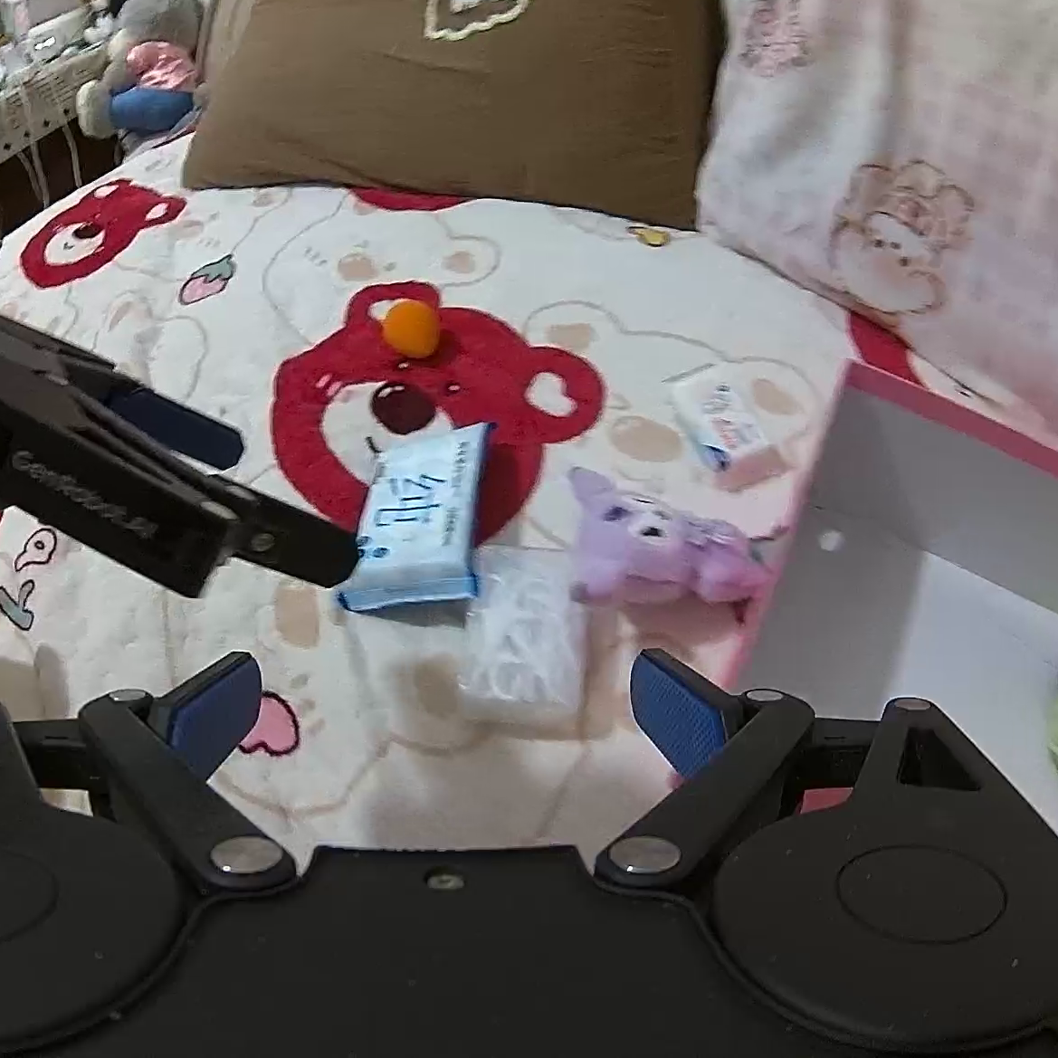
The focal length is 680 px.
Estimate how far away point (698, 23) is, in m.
0.431
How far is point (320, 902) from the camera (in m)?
0.051
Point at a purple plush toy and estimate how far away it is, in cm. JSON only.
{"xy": [641, 553], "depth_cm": 30.5}
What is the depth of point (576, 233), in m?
0.543
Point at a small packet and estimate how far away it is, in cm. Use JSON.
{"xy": [414, 529], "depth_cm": 36.0}
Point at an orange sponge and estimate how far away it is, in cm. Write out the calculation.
Position in the image: (410, 324)
Edge pixels: (382, 329), (440, 329)
Size in pixels = 440 − 382 = 58 px
Real size ≈ 4.2 cm
Distance from the camera = focal length × real size / size in pixels = 680 × 4.2 / 58 = 49.2 cm
